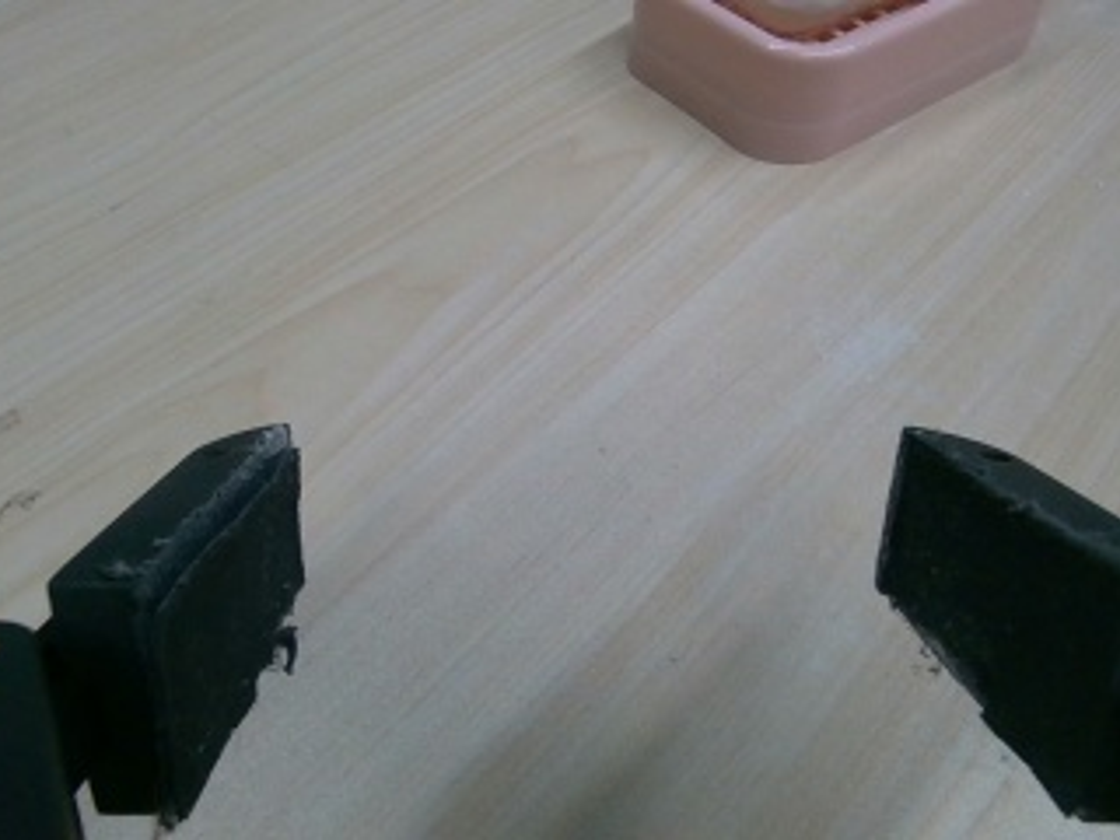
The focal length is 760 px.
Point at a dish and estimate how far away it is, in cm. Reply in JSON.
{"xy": [838, 71], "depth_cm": 21.4}
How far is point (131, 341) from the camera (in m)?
0.205
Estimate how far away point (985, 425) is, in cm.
17.6
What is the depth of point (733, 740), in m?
0.141
